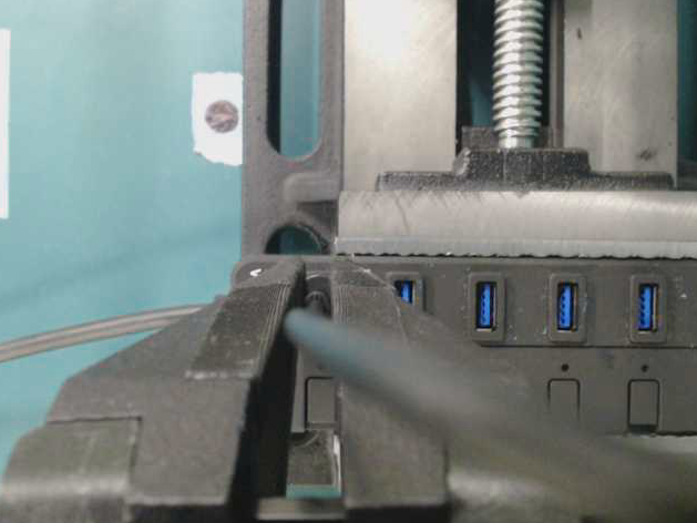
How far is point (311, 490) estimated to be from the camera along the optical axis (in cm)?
23.3

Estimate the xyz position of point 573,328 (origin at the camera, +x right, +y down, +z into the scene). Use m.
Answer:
(0.057, 0.017, 0.184)

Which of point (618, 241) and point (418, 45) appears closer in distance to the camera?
point (618, 241)

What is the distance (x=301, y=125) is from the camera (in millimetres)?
235

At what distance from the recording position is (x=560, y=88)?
212 millimetres

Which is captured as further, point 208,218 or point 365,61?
point 208,218

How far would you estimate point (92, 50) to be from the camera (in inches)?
9.15

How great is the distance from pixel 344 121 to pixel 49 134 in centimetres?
9.8

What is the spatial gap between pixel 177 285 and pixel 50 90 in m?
0.075

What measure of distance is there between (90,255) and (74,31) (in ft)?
0.237

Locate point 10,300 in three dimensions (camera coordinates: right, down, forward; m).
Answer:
(-0.110, 0.013, 0.233)

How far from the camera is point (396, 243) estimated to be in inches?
7.25

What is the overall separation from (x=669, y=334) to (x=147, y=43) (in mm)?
178

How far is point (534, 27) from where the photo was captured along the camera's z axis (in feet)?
0.646

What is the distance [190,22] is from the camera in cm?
23.3

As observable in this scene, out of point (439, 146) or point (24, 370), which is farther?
point (24, 370)

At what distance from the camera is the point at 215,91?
9.17 inches

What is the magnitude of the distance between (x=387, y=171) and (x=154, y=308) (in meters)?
0.089

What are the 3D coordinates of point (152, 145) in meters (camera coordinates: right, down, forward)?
(-0.063, -0.037, 0.233)

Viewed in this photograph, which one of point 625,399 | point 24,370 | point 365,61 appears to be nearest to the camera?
point 625,399

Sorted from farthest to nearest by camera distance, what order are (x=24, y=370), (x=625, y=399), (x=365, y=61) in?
1. (x=24, y=370)
2. (x=365, y=61)
3. (x=625, y=399)

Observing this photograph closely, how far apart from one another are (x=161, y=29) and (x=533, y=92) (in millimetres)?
120

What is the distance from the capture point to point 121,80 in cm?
23.3
